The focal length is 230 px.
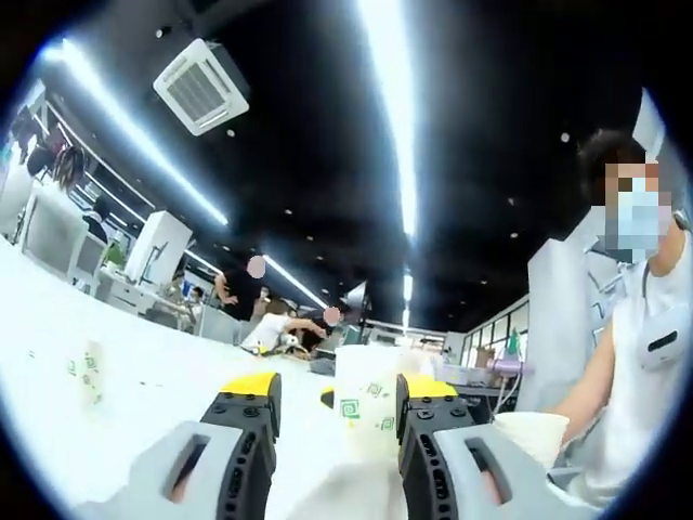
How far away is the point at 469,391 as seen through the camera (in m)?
2.28

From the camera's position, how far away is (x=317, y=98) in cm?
157.5

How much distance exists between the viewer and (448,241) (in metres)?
3.02

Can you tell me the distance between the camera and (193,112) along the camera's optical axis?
1520mm

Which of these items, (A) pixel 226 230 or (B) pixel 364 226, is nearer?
(B) pixel 364 226

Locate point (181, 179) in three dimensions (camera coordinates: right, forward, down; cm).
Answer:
(-264.5, 284.5, -151.6)

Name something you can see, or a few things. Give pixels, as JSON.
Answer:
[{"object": "loose cup", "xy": [89, 372]}]

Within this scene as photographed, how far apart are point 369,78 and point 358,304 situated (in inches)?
76.54

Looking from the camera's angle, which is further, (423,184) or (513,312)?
(513,312)

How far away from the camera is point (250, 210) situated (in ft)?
11.35

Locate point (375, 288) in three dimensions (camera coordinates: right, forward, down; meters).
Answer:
(0.730, 5.170, 0.380)

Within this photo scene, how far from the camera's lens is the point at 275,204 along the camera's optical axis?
3190 millimetres

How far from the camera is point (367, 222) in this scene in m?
3.11

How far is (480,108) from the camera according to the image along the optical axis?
125.5cm

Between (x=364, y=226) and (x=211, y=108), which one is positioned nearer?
(x=211, y=108)

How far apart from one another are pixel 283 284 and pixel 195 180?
3.60m

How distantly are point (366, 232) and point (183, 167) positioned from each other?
3080 millimetres

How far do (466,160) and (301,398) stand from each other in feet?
7.50
